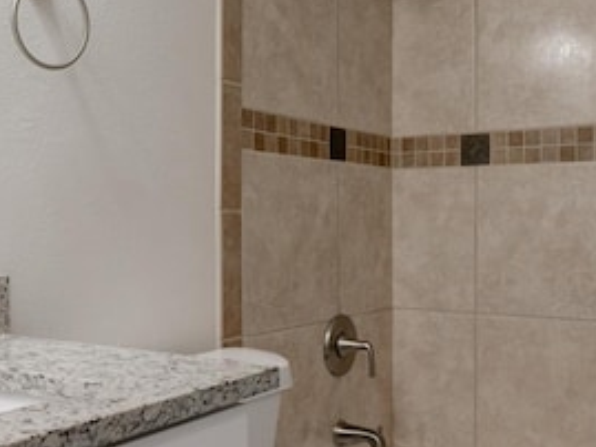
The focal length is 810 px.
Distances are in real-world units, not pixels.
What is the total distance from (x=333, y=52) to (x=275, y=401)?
107 cm

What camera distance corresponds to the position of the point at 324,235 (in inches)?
88.2

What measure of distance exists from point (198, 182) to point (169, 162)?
107 mm

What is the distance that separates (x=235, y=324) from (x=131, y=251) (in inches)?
14.7

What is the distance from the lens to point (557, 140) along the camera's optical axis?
2.32m

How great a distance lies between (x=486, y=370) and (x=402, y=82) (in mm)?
935

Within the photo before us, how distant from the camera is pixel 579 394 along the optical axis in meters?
2.30

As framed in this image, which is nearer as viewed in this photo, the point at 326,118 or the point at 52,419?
the point at 52,419

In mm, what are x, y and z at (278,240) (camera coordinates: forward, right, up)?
(2053, -51, -42)

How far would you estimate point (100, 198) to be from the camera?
1564mm

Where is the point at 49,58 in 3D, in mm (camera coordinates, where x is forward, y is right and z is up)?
(1443, -444, 295)

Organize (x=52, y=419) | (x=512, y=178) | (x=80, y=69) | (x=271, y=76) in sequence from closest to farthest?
(x=52, y=419), (x=80, y=69), (x=271, y=76), (x=512, y=178)

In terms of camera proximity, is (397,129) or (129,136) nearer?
(129,136)

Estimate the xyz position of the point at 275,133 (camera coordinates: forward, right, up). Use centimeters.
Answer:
(204, -6, 23)

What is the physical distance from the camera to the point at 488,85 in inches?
95.9

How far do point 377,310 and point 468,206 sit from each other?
1.39ft

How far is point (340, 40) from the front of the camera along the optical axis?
7.60ft

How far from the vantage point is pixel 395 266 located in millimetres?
2611

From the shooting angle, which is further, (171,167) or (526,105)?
(526,105)

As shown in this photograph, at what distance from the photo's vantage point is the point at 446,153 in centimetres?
251

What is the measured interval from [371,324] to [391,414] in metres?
0.34

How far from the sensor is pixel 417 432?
2567 millimetres

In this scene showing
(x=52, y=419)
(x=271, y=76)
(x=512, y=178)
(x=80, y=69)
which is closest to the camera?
(x=52, y=419)
